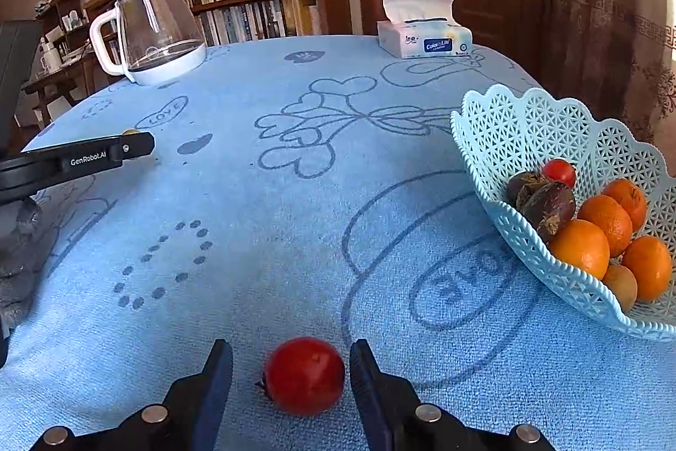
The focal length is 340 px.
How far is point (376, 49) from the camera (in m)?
0.44
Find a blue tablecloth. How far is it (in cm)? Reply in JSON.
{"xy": [292, 244], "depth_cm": 19.1}
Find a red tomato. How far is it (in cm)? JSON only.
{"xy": [304, 375], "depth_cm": 11.0}
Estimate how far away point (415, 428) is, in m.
0.07
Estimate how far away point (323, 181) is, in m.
0.23
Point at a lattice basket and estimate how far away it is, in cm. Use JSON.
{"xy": [565, 138], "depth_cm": 19.0}
